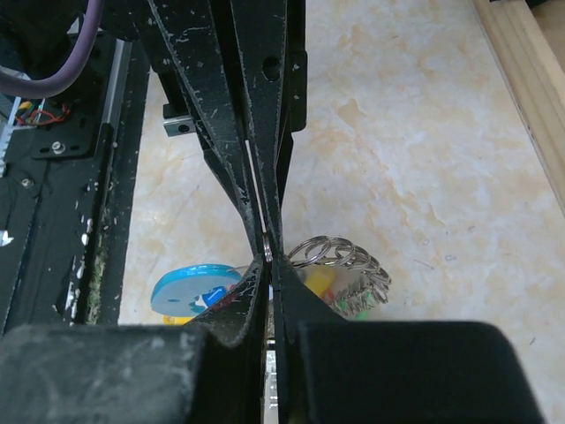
Question: Please report the distance between the lens and pixel [454, 133]. Answer in centimeters.
Answer: 37.3 cm

Question: Which is further off, pixel [431, 282] or pixel [106, 178]?
Answer: Pixel [106, 178]

Question: depth of pixel [151, 255]
Answer in centimeters.
Answer: 33.9 cm

Question: What distance is there between pixel [106, 178] and pixel [247, 292] (centimeters)?
Answer: 35.7 cm

Question: Estimate depth: pixel [466, 274]. Answer in centimeters.
Answer: 31.3 cm

Question: Find out if pixel [418, 200] is farther than 17 cm from the camera
True or false?
Answer: True

Question: From pixel [454, 133], how far is pixel [466, 274] (centimeters)?
Answer: 15.5 cm

